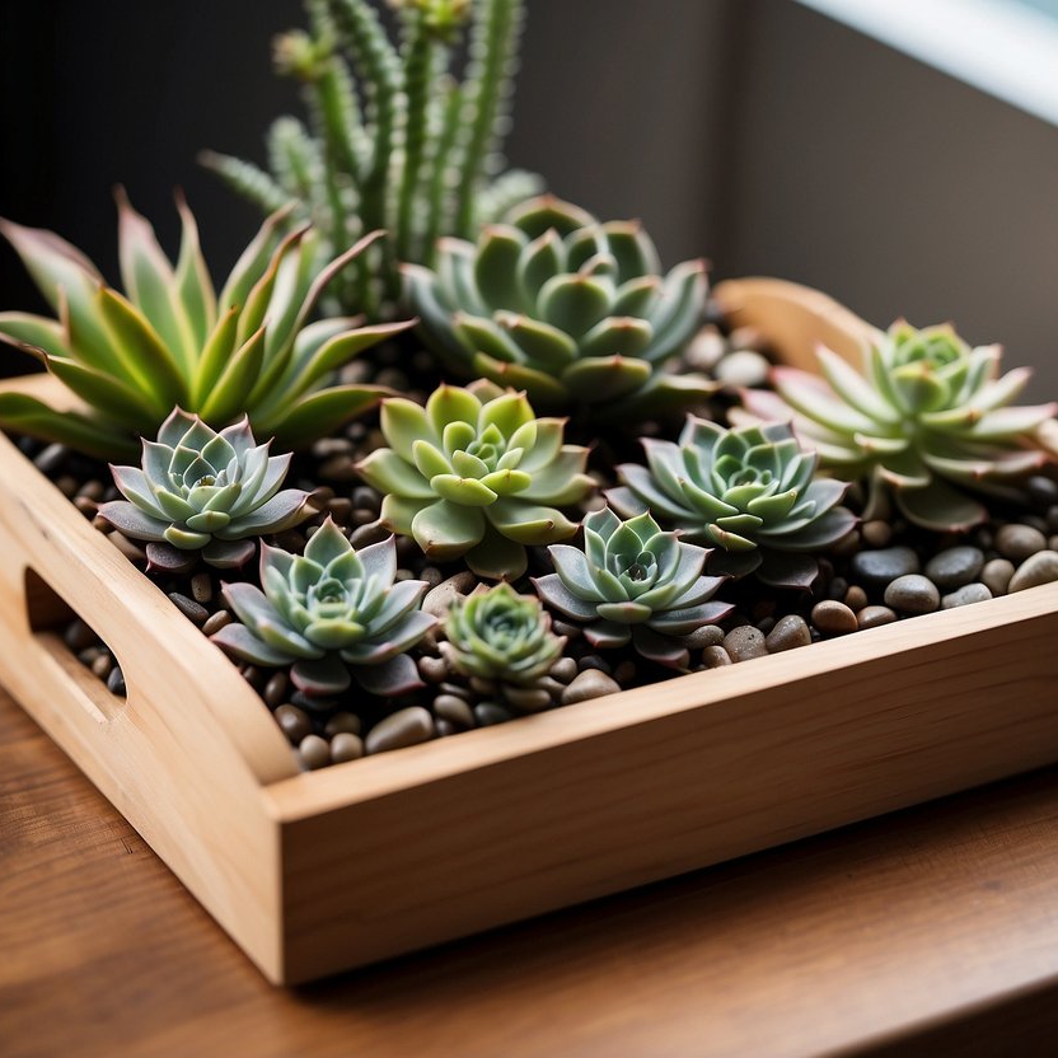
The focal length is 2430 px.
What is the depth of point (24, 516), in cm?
78.3
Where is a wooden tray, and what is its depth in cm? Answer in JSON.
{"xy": [563, 761], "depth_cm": 69.4}
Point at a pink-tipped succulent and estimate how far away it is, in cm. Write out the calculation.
Location: (914, 422)
Endpoints: (748, 392), (1047, 457)
Span in the image = sqrt((1047 - 748)**2 + (457 - 392)**2) = 306 px
Physical span ~ 10.4 cm
Distance from the camera = focal length * physical span / span in the image = 2430 * 10.4 / 306 = 82.6 cm
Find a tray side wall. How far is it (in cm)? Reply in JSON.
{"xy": [743, 768], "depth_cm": 72.8}
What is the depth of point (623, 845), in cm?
71.9
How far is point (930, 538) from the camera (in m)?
0.81
